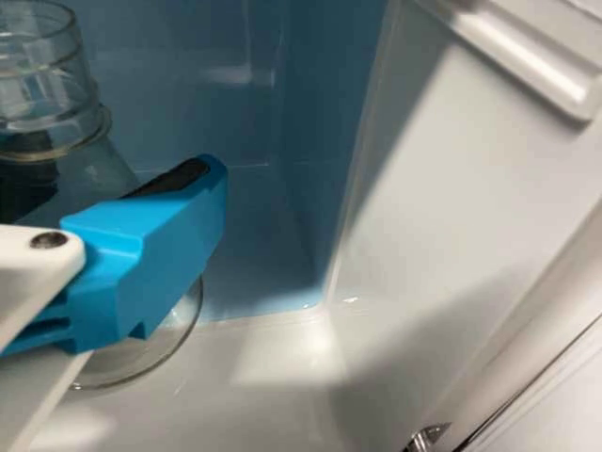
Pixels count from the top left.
In camera coordinates, the surface at 227,153 has a depth of 28.4 cm.
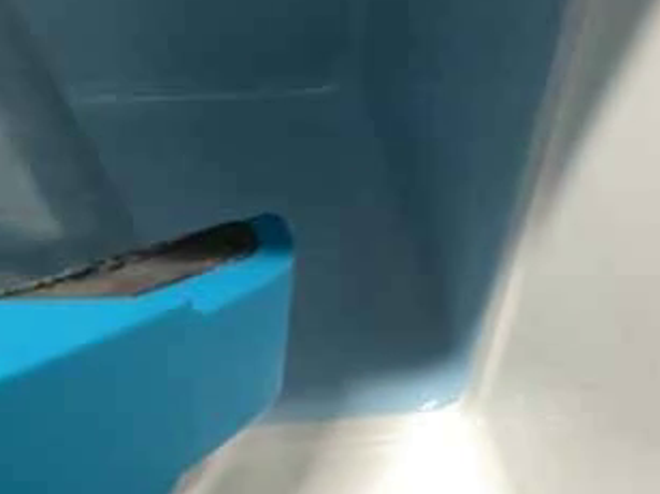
In camera coordinates, the surface at 493,492 has a depth of 19.2 cm.
